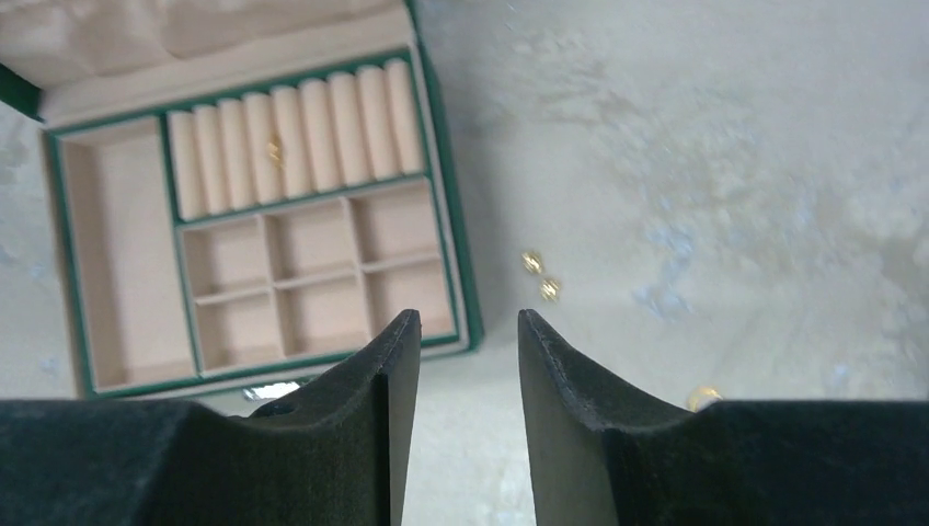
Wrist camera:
> If I want to set a napkin beside the box lid at pixel (101, 57) on the side facing the gold stud at pixel (530, 256), which side of the box lid at pixel (101, 57) is that in the image, right or left?
Right.
> The box lid at pixel (101, 57) would end up on which side, left or right, if the picture were turned through 360°?
Left.
